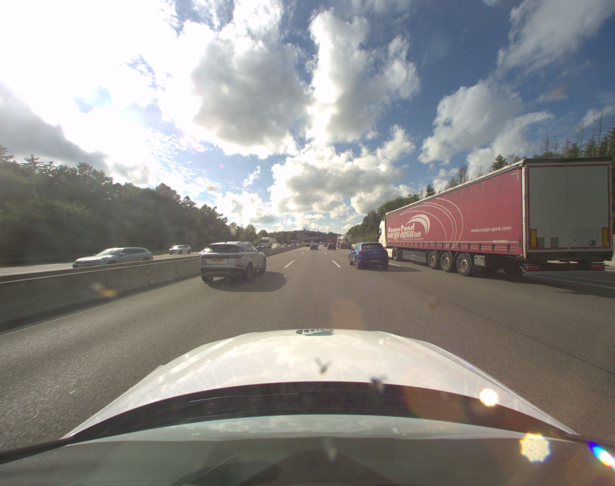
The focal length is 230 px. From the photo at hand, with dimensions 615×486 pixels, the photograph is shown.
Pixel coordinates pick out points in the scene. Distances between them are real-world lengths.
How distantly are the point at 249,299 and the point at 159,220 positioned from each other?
73547mm

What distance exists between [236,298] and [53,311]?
412 centimetres

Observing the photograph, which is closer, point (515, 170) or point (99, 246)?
point (515, 170)

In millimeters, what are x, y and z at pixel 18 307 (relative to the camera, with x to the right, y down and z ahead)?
(-6183, 1370, 4852)

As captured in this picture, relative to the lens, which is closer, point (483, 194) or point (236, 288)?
point (236, 288)

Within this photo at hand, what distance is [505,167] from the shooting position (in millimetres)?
7664

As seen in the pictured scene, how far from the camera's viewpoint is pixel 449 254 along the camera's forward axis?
36.3 ft

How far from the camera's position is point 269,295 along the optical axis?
6879 mm

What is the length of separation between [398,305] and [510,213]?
5314 millimetres

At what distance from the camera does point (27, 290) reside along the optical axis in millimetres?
5114

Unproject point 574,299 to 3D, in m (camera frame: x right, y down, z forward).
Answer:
(6.64, 1.44, 5.82)

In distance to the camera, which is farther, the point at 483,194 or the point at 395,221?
the point at 395,221

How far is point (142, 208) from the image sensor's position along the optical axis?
64.8m

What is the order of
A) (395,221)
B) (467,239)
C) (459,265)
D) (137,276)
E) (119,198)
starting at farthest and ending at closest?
(119,198) > (395,221) > (459,265) > (467,239) > (137,276)

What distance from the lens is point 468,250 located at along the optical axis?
958 centimetres

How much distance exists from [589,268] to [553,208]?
200 centimetres

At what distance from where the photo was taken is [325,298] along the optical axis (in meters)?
6.30

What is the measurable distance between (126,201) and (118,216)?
424 cm

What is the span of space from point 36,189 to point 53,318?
55.8m

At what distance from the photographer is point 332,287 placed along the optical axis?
25.9ft

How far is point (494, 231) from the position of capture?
26.8 feet

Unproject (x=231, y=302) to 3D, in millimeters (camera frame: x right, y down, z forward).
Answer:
(-2110, 1582, 6077)

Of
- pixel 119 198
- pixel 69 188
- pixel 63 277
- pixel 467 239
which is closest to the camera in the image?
pixel 63 277
